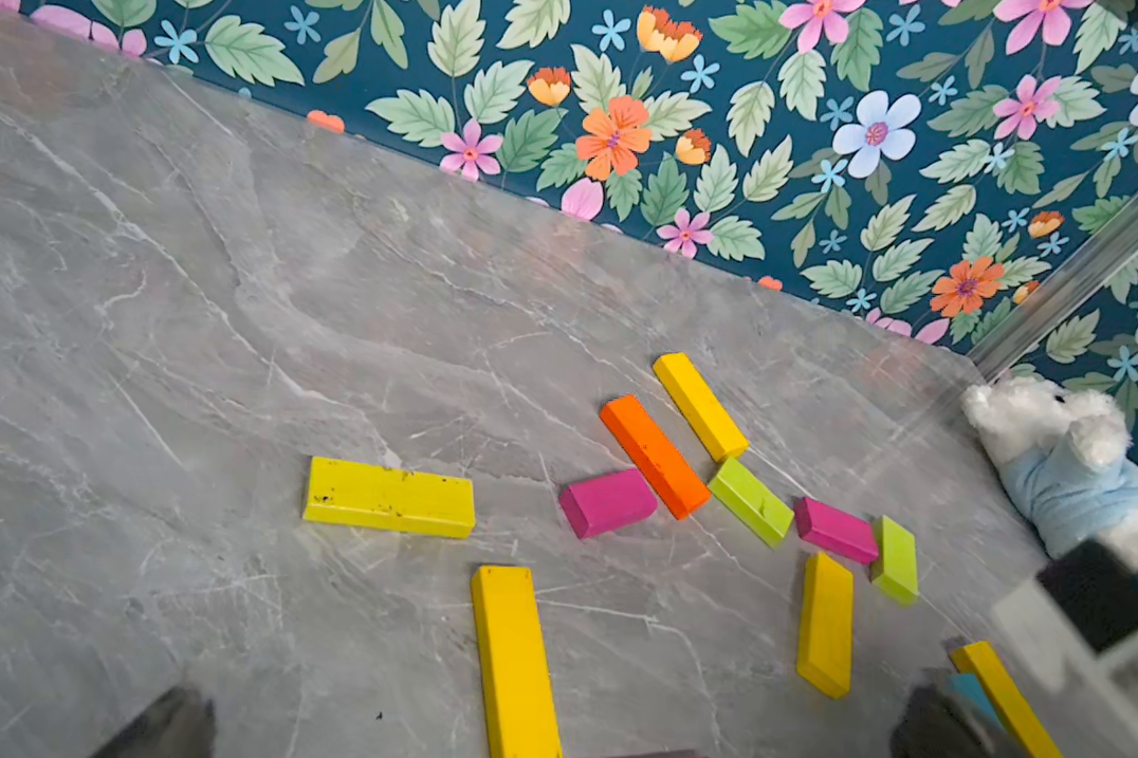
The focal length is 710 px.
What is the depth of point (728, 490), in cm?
50.2
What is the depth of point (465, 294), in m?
0.537
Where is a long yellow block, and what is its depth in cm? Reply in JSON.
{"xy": [525, 743], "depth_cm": 31.8}
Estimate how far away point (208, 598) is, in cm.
31.3
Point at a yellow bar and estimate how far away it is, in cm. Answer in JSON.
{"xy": [680, 377], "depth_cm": 56.1}
